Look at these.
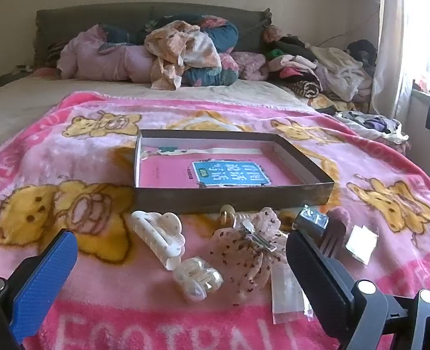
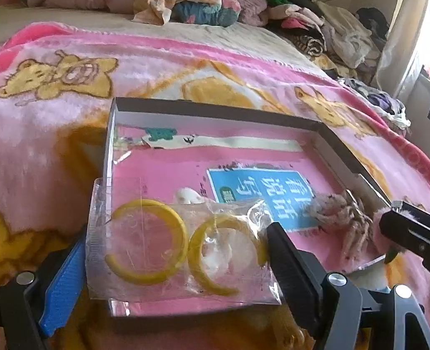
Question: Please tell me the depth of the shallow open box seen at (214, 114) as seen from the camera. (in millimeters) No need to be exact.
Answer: 308 mm.

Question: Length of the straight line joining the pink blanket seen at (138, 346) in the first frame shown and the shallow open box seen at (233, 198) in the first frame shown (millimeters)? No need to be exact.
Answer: The distance is about 214 mm.

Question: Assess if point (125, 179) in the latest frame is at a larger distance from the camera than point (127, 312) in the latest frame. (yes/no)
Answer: yes

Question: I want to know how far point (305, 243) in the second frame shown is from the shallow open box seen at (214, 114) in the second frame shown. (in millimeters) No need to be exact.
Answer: 183 mm or so.

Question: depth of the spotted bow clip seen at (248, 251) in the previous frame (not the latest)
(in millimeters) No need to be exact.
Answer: The spotted bow clip seen at (248, 251) in the previous frame (not the latest) sits about 246 mm away.

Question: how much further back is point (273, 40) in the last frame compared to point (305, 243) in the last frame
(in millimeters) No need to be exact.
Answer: Something like 915 mm.

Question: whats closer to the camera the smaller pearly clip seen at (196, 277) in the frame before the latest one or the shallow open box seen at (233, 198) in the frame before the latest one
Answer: The smaller pearly clip.

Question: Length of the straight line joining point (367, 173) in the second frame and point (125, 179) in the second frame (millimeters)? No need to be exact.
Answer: Around 290 mm, point to point.

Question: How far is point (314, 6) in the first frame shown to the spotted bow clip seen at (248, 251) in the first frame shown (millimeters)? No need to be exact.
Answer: The distance is about 2743 mm.

